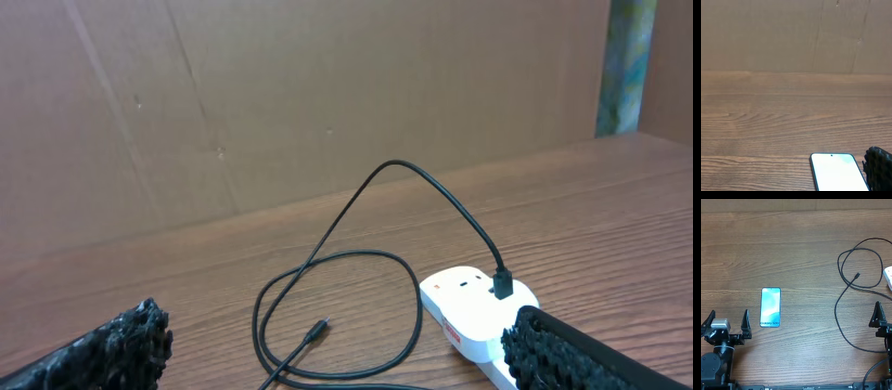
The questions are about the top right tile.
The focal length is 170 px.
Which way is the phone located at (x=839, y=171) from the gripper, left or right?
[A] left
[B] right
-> [B]
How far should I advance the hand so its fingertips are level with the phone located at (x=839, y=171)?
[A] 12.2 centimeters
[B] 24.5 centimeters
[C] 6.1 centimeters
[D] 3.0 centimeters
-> [A]
